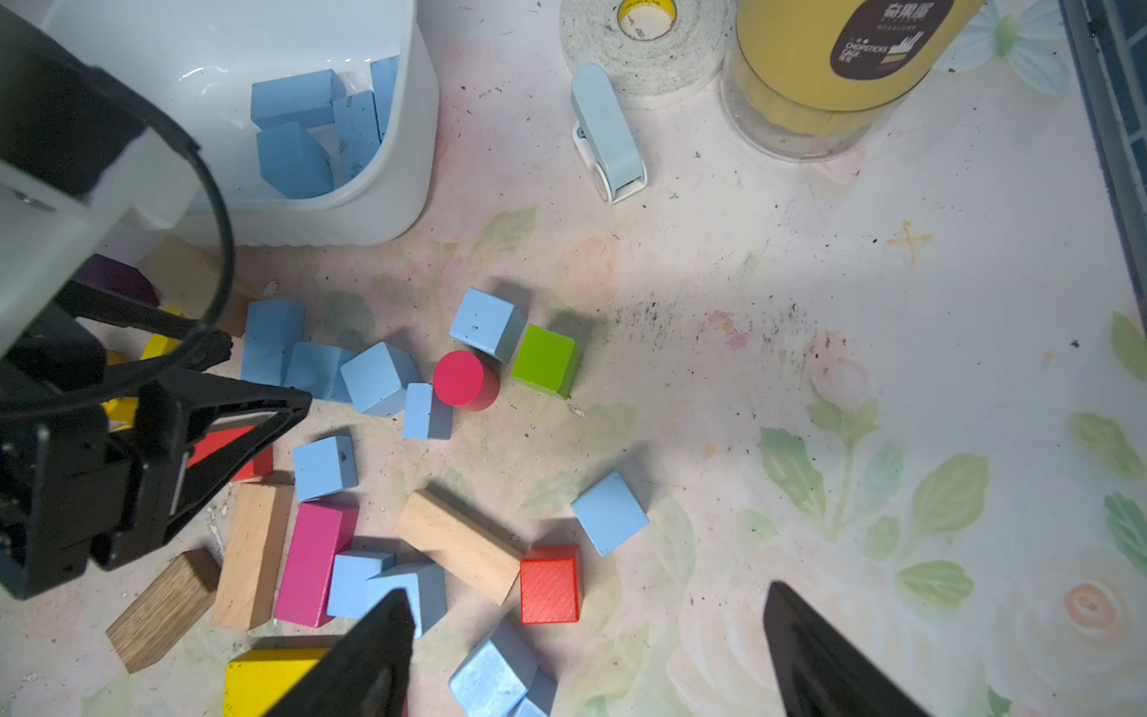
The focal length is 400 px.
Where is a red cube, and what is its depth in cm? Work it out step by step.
Location: (550, 584)
Endpoints: (520, 586), (581, 583)
Apparent span = √((581 - 520)² + (586 - 583)²) = 61 px
Actual span ≈ 3.2 cm
Distance from the camera = focal length · actual span / apparent span = 400 · 3.2 / 61 = 21.0 cm
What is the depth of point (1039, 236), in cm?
24.6
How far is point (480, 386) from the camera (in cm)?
22.7
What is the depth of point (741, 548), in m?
0.229
